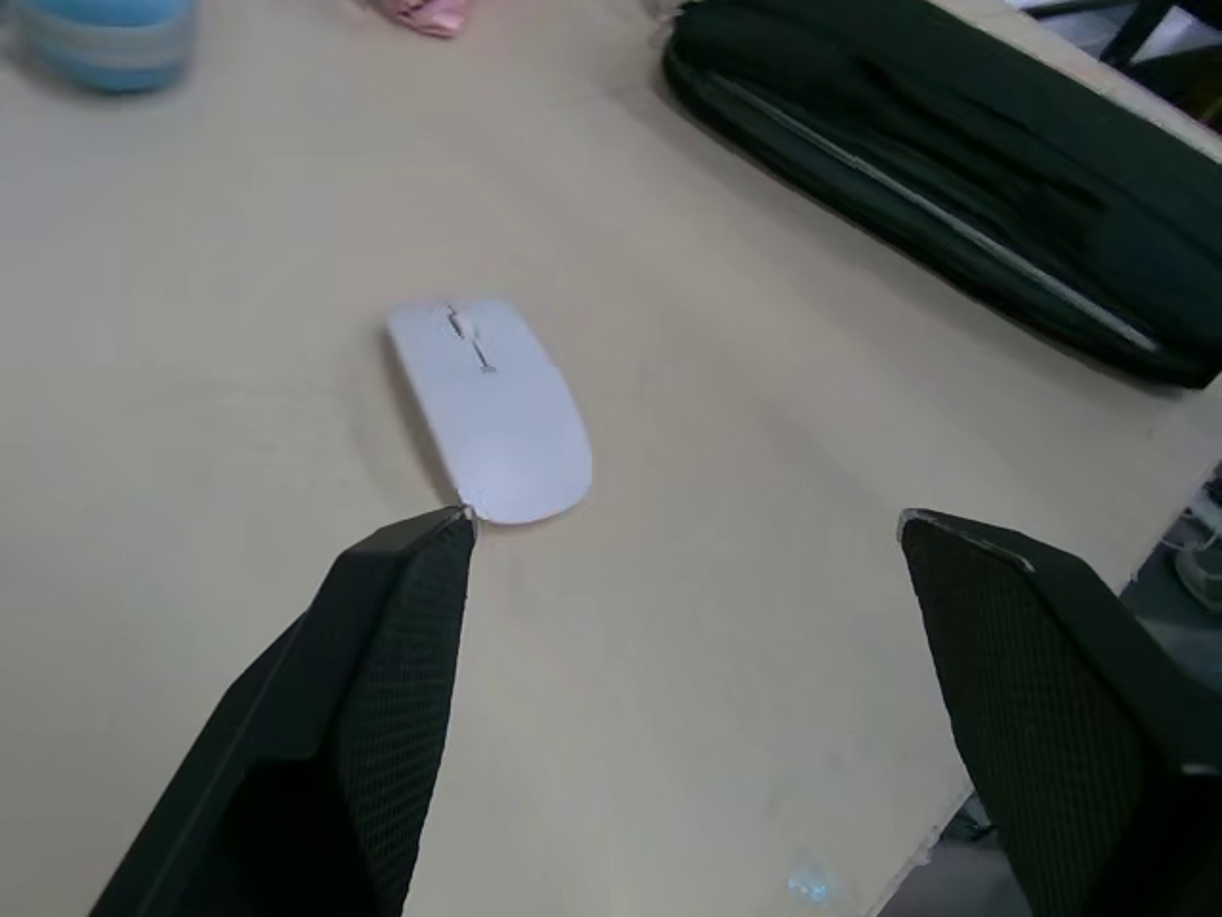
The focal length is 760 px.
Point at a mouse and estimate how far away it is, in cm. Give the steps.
Pixel: (493, 404)
Edges: (430, 432), (562, 375)
Span in pixels = sqrt((562 - 430)**2 + (432 - 375)**2) = 144 px
True span ~ 5.5 cm
Distance from the camera = focal length * true span / span in pixels = 760 * 5.5 / 144 = 29.0 cm
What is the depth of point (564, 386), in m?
0.288
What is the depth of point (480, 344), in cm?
29.3
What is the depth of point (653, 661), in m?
0.230
